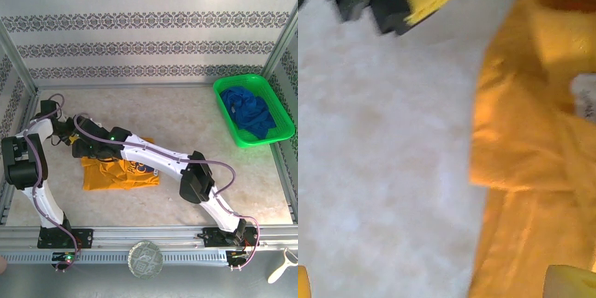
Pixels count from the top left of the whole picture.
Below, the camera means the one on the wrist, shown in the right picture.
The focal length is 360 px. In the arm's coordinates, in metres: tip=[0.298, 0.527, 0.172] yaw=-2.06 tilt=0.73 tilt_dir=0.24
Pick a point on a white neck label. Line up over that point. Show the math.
White neck label: at (591, 100)
Spot straight below the gripper: (551, 218)
Error right in the picture ≈ 0.027 m
Error up in the picture ≈ 0.068 m
Picture right, in the arm's axes = (cos(yaw), sin(yaw)) = (cos(-2.06), sin(-2.06)) = (-0.470, -0.883)
Picture up, in the arm's axes = (-sin(yaw), cos(yaw)) = (0.883, -0.470)
Move = error right · picture right + error up · picture up = 0.027 · (-0.470, -0.883) + 0.068 · (0.883, -0.470) = (0.047, -0.056) m
Target = tip + move = (0.298, 0.527) + (0.047, -0.056) = (0.345, 0.471) m
Distance to move = √(0.047² + (-0.056)²) = 0.073 m
Already lined up (within 0.02 m)? 0.073 ≥ 0.02, so no
